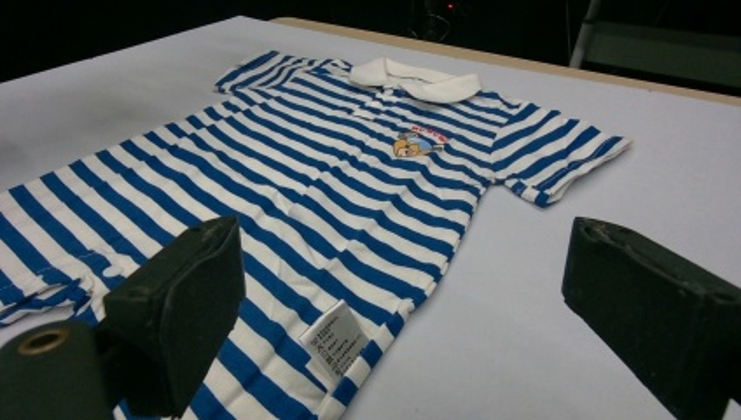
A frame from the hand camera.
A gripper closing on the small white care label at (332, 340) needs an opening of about 2.7 cm.
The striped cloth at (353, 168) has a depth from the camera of 27.7 cm.
